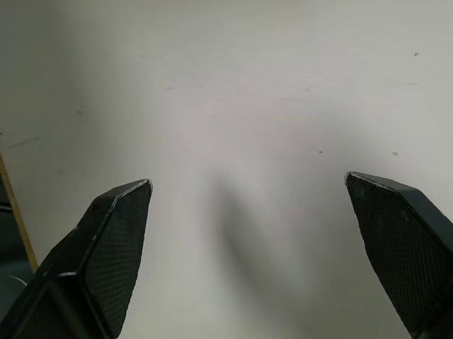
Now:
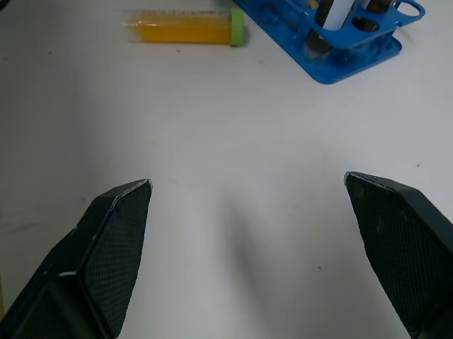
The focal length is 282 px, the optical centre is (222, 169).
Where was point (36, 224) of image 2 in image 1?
[35, 137]
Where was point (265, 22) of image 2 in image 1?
out of view
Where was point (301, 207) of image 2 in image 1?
[293, 100]
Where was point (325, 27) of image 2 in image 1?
out of view
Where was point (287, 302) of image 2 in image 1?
[285, 182]
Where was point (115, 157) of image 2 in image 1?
[104, 72]
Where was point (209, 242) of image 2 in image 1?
[205, 138]
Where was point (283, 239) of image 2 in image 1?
[277, 129]
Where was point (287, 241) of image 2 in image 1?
[281, 131]
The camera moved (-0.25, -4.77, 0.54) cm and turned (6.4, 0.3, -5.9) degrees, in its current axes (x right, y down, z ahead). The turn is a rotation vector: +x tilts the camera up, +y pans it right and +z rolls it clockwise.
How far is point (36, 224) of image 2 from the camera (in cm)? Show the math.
In image 1: (35, 137)
Lens distortion: small
With the camera's turn undone = (35, 137) rotated by (-6.4, -0.3, 5.9) degrees = (37, 150)
Parallax in y = 150 - 224 = -74 px
Pixels from centre = 150 - 169 = -19 px
Depth = (focal length * move down - pixels from centre * move ahead) / parallax = (282 * (-4.77) - (-19) * 0.54) / (-74) = (-1345.14 - (-10.26)) / (-74) = -1334.88 / (-74) = 18.0 cm
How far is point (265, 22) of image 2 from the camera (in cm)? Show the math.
In image 1: out of view, so can't triangulate
Depth ≈ 31.0 cm
